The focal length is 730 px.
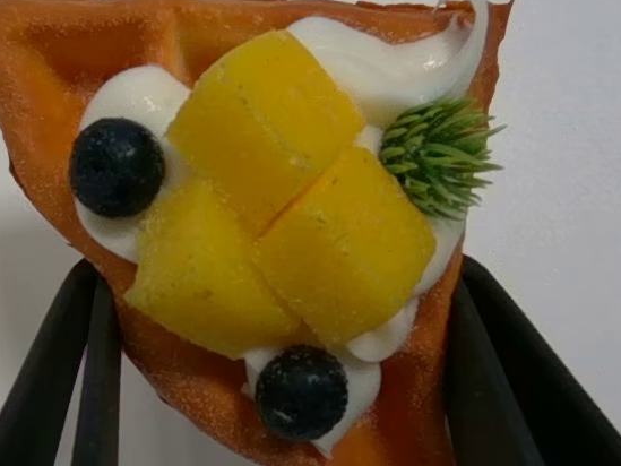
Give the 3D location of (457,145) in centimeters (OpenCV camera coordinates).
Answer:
(2.0, -1.2, 10.5)

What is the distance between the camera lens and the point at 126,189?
0.324 ft

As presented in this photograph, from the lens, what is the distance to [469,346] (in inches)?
4.36

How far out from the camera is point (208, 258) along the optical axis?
3.77 inches

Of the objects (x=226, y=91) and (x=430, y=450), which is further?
(x=430, y=450)

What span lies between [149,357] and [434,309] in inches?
1.83

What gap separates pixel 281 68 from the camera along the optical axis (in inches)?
3.73

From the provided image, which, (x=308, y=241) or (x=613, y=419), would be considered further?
(x=613, y=419)

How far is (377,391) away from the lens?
4.51 inches

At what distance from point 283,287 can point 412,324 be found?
0.092ft

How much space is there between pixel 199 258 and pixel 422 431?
1.99 inches

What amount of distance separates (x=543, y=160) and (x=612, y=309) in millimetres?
43

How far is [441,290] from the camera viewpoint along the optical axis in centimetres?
11.8

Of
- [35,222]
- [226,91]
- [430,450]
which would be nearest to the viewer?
[226,91]

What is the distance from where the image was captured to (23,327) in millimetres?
174

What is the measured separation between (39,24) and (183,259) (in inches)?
1.80

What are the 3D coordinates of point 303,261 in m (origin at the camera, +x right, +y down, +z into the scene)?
(-0.001, 0.004, 0.095)

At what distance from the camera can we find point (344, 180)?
3.76 inches

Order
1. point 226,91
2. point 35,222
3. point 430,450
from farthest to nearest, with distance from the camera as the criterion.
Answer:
point 35,222, point 430,450, point 226,91

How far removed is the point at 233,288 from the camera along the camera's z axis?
9.7 centimetres

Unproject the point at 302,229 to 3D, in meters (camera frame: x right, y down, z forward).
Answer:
(-0.001, 0.000, 0.094)
